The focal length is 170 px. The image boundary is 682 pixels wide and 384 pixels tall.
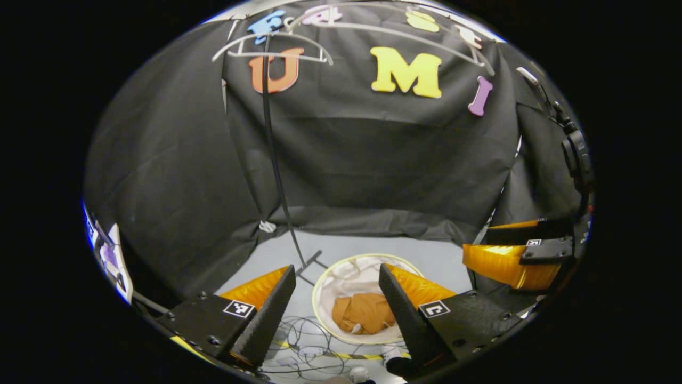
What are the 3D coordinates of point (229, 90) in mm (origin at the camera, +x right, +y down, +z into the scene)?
(-593, -630, 593)

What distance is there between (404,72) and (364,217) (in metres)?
0.970

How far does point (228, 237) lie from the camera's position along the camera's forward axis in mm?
939

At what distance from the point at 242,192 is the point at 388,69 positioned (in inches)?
42.72

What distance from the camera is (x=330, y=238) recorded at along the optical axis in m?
1.159

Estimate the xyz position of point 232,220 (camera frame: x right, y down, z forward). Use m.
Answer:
(-0.678, 0.179, 0.906)

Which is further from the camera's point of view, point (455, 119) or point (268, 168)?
point (268, 168)

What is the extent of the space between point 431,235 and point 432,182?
0.417 meters

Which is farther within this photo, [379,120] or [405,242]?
[405,242]

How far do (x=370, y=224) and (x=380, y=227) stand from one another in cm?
7.1

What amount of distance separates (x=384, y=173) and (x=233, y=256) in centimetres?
118.4

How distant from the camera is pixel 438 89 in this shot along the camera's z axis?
53.3 cm

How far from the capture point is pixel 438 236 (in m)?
0.977

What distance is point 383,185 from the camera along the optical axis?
921mm

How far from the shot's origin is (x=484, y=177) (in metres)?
0.700

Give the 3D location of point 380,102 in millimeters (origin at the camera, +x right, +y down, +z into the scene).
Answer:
(172, -458, 626)

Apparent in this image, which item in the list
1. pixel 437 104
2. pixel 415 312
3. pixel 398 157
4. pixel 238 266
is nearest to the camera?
pixel 415 312

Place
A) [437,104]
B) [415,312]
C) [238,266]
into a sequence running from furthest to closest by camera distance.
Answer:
[238,266]
[437,104]
[415,312]

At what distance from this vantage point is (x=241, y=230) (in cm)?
102.3

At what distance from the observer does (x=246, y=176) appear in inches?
36.39

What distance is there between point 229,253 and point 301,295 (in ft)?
2.078

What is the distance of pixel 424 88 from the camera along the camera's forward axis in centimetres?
54.7

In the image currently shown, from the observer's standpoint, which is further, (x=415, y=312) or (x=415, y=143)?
(x=415, y=143)
